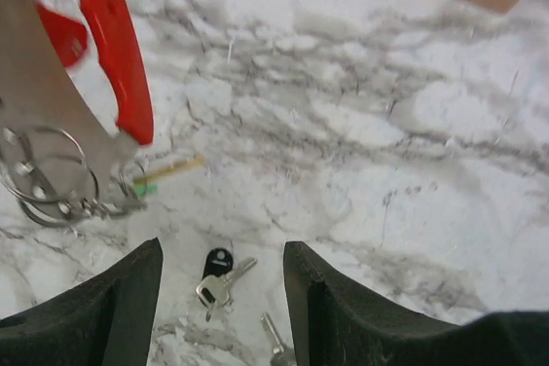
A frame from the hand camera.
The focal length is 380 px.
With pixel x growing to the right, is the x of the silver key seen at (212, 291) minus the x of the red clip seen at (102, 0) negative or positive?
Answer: positive
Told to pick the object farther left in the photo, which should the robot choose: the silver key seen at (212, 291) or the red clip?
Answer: the red clip
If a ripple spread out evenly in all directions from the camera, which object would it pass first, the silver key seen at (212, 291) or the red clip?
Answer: the red clip
